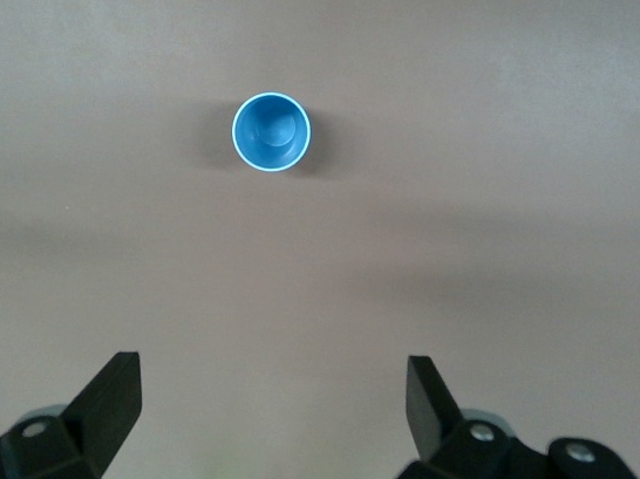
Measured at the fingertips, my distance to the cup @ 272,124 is 42cm.
